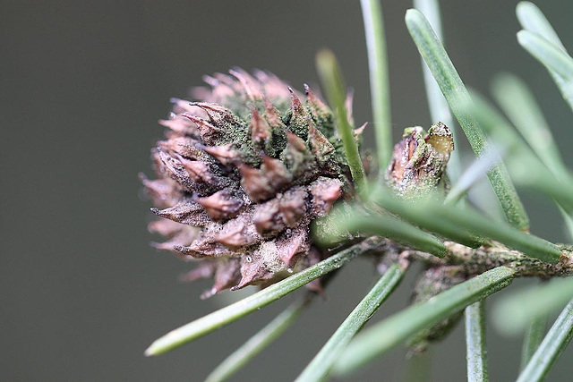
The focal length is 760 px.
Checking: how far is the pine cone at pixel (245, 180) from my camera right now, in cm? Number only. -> 5
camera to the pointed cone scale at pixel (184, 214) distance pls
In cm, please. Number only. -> 6
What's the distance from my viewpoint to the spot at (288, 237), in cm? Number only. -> 6
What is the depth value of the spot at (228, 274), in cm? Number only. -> 6
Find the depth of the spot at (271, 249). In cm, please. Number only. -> 6
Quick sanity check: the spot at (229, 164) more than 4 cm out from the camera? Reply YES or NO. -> YES
